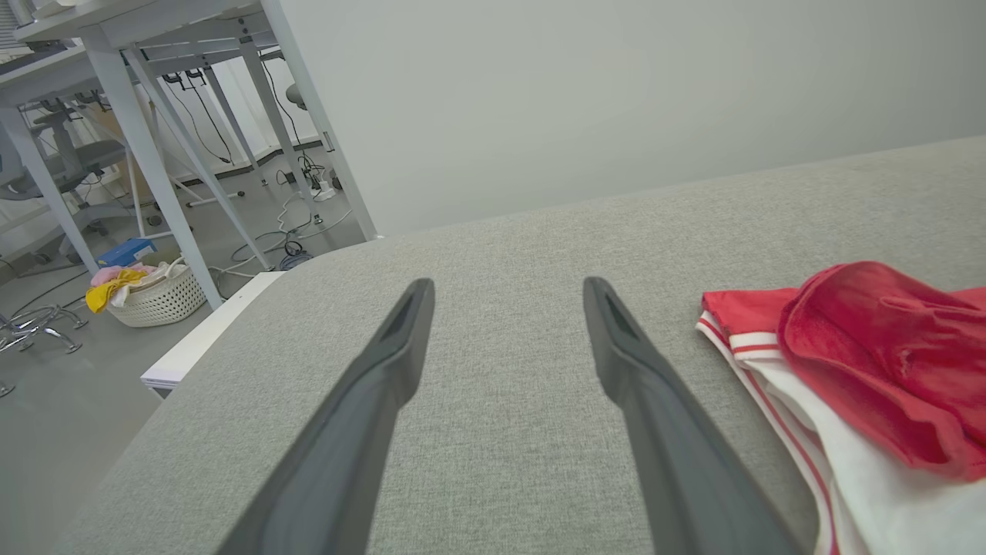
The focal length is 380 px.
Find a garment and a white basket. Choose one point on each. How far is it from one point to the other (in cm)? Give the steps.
Garment: pixel (97, 295), depth ≈ 104.2 cm
White basket: pixel (159, 305), depth ≈ 110.3 cm
Offset across the image ≈ 14.8 cm
Depth offset = 110.3 − 104.2 = 6.1 cm
Total distance = √(offset across the image² + depth offset²) = √(14.8² + 6.1²) = 16.0 cm
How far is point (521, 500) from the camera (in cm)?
18.4
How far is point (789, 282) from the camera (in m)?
0.252
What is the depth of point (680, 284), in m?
0.275
